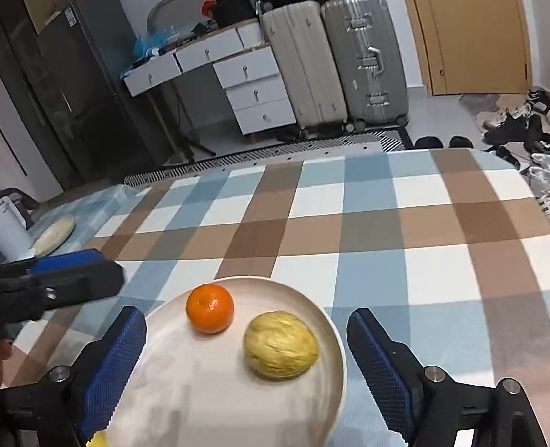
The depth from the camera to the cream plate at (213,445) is 0.193 meters.
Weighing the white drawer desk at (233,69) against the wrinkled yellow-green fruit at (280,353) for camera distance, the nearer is the wrinkled yellow-green fruit.
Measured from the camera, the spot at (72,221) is 0.959 meters away.
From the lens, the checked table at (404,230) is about 0.335 meters away.
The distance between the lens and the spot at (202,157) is 2.318 meters.
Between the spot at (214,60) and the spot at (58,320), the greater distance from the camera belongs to the spot at (214,60).
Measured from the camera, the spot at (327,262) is 0.332 meters away.
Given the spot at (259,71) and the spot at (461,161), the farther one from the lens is the spot at (259,71).
